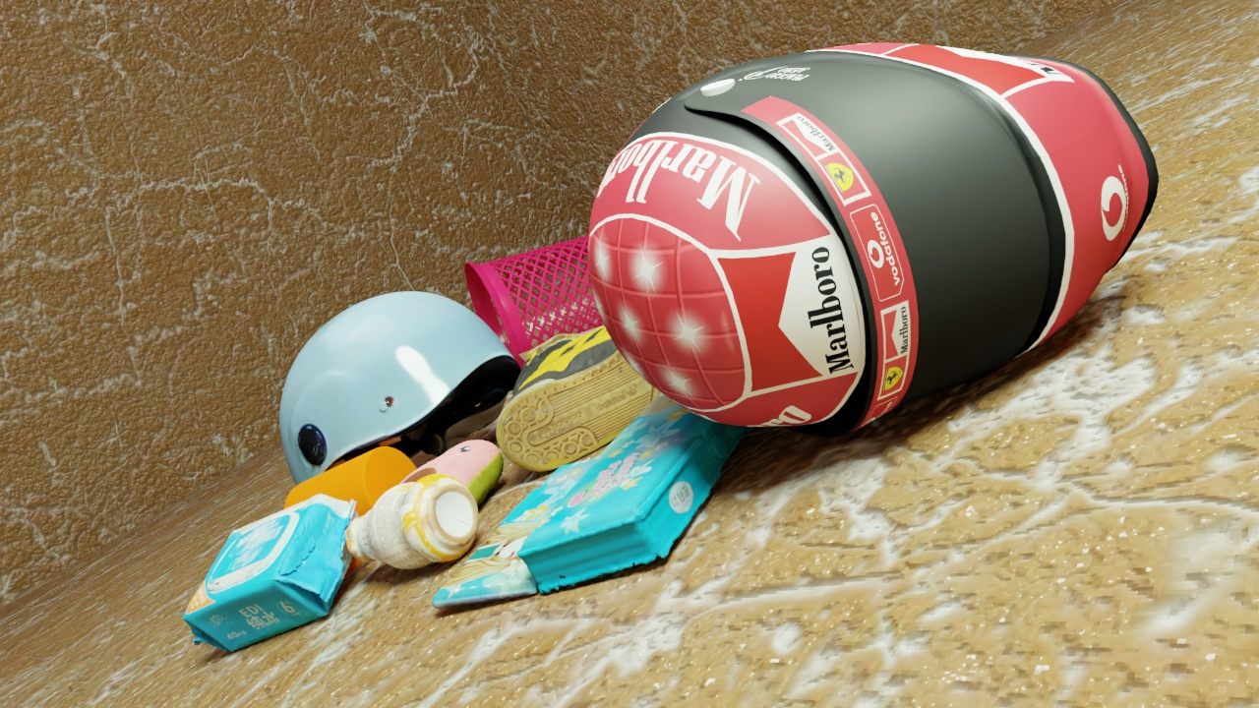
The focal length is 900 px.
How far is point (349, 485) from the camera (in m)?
0.745
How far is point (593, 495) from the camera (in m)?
0.568
